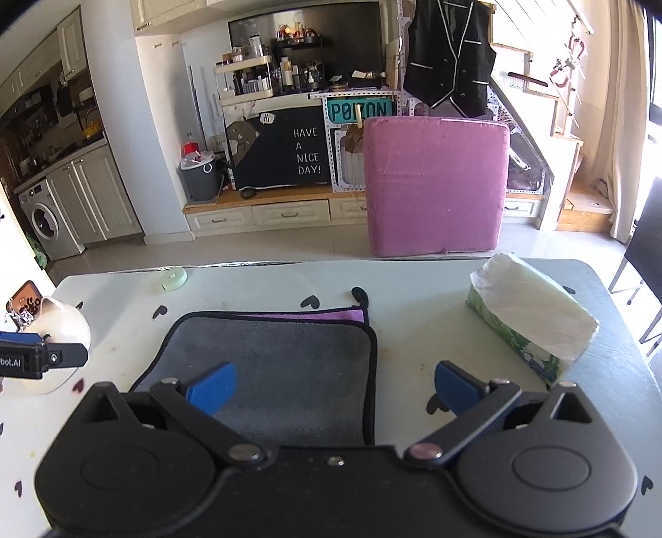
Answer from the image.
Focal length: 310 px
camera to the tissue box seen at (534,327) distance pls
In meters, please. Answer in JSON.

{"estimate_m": 0.29}

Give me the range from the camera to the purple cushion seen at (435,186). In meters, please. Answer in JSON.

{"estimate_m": 1.41}

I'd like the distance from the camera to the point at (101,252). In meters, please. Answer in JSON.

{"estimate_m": 2.08}

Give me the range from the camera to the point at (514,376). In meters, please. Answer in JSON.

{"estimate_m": 0.32}

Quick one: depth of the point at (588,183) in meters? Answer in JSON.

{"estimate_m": 1.87}

